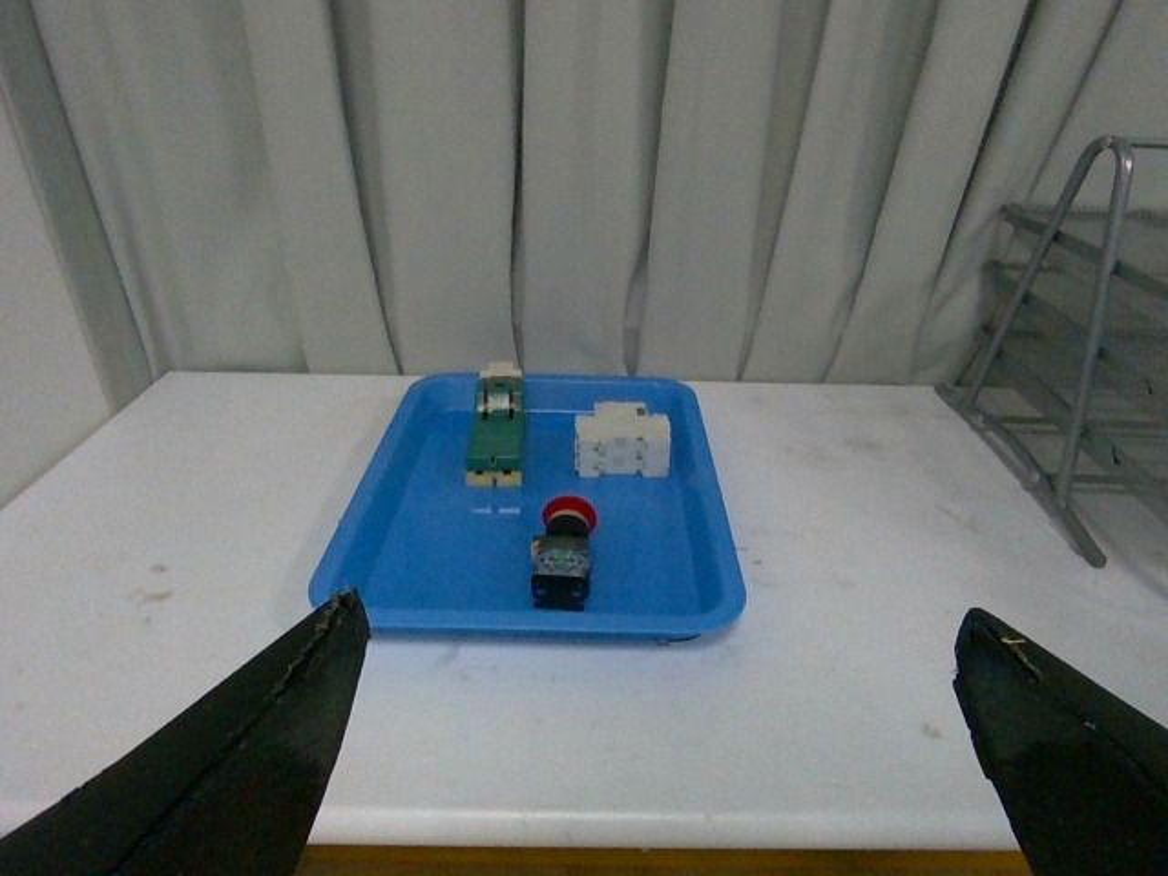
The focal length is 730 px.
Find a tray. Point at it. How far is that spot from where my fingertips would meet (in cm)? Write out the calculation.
Where the fingertips would meet: pixel (647, 602), depth ~ 10.2 cm
Tray: pixel (440, 550), depth ~ 51.9 cm
Ahead = object depth - fingertip depth = 51.9 - 10.2 = 41.7 cm
Right of the fingertips ~ -11.0 cm
Down from the fingertips ~ 5.1 cm
Straight-line distance = sqrt(ahead**2 + right**2 + down**2) = sqrt(41.7**2 + (-11.0)**2 + 5.1**2) = 43.4 cm
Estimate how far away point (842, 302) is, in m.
0.69
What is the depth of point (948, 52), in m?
0.56
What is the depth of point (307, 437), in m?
0.66
